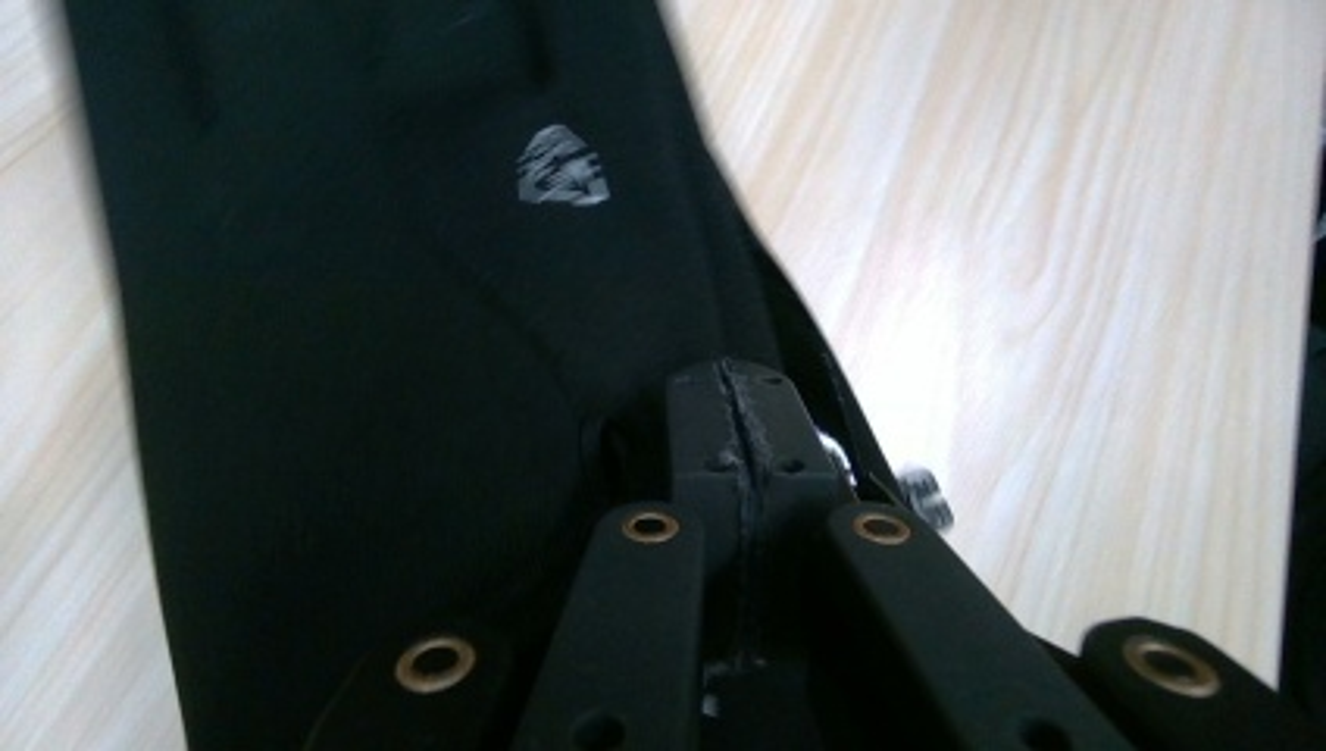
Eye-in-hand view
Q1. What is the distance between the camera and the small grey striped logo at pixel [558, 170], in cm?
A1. 12.8

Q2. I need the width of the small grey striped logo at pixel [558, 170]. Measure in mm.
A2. 15

